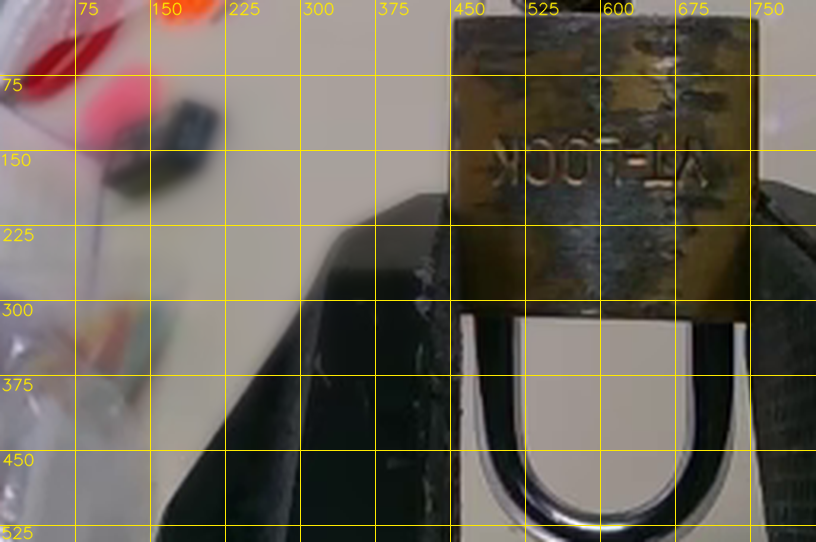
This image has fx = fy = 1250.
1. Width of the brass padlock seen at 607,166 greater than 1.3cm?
yes
